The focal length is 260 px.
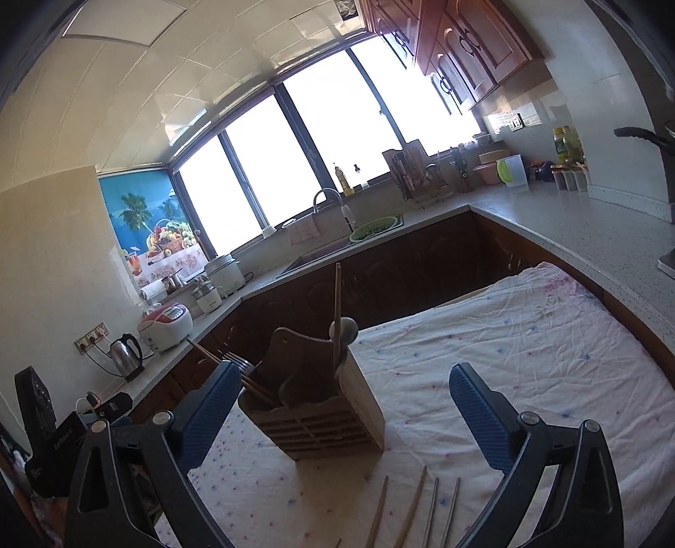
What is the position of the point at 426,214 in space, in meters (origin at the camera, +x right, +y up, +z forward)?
(0.431, 0.385, 1.258)

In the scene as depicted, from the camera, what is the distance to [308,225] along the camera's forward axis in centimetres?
185.6

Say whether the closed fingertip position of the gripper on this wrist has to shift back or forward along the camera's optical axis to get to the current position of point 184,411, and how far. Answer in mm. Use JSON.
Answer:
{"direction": "back", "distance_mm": 61}

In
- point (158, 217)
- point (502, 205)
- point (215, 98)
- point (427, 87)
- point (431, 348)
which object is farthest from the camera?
point (158, 217)

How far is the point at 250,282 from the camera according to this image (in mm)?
1937

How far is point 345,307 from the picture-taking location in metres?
1.454

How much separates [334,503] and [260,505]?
0.116 m

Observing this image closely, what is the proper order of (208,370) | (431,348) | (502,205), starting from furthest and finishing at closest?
1. (208,370)
2. (502,205)
3. (431,348)

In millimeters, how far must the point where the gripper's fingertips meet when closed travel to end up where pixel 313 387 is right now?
196

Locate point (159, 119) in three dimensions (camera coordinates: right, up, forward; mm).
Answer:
(-1363, 1258, 1247)

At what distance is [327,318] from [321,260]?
0.352m

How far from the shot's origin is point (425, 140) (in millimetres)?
1615

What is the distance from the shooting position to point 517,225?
596 mm

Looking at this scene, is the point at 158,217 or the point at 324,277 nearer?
the point at 324,277

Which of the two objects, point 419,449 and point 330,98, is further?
point 330,98

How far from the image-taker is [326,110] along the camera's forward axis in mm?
1669

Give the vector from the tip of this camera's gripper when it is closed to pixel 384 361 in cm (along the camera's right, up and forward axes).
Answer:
(7.4, -9.6, 33.0)

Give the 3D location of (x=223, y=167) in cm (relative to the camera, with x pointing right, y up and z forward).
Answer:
(-109.0, 111.1, 199.5)

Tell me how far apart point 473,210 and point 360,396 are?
105.6 centimetres

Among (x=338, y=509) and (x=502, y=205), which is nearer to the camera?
(x=338, y=509)

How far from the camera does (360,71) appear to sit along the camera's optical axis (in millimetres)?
1468

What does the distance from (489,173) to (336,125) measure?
117.2cm

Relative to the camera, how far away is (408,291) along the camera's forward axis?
134.3 cm

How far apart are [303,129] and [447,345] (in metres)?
1.965

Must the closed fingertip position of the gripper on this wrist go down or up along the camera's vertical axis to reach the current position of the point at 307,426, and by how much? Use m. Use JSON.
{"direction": "down", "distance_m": 0.128}

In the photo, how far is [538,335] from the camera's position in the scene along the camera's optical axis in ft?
1.026

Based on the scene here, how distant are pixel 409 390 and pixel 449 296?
1054mm
